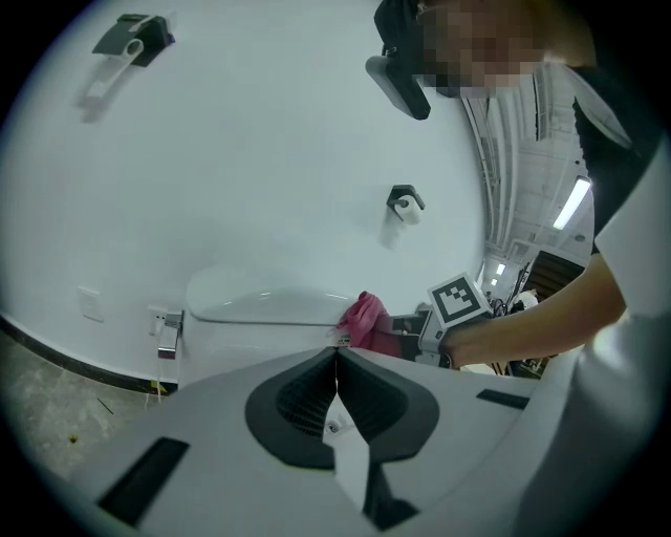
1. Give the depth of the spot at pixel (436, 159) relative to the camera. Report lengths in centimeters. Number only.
81.2
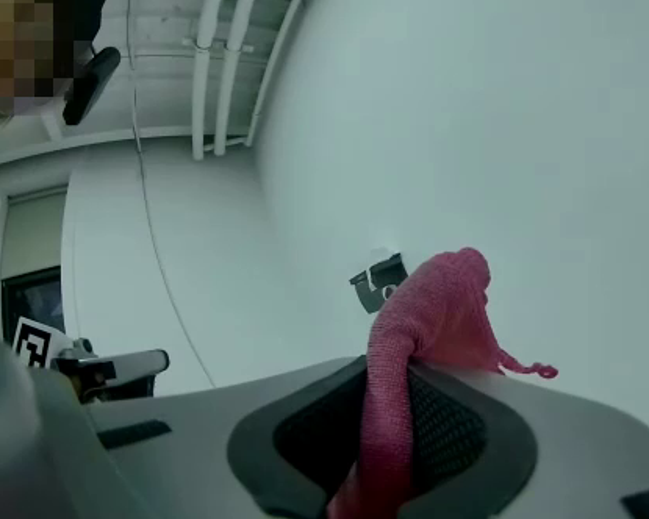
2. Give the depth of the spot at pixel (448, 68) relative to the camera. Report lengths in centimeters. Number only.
41.3
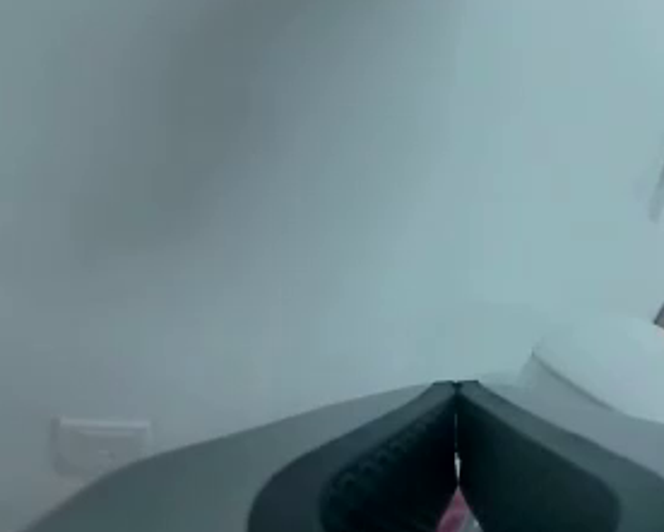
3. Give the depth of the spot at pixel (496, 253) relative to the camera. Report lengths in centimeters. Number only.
45.9
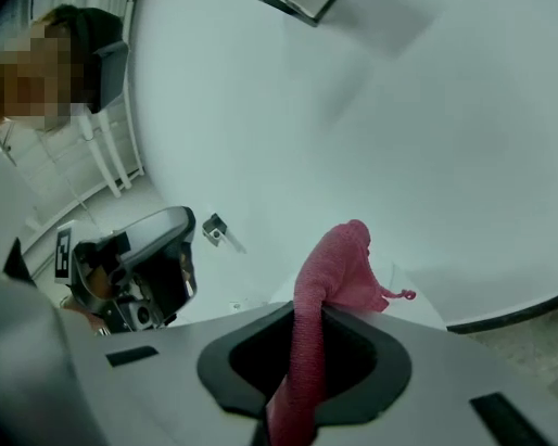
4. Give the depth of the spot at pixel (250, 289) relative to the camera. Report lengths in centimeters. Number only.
164.7
